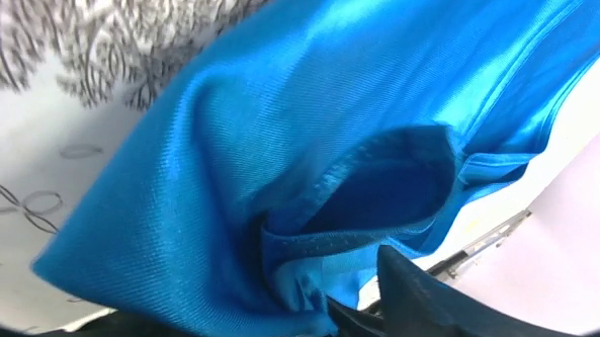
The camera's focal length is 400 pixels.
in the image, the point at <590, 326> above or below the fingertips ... below
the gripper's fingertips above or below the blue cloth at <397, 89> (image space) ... below
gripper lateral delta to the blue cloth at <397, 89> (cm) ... 2.8 right
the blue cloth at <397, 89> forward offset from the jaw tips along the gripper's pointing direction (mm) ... 29
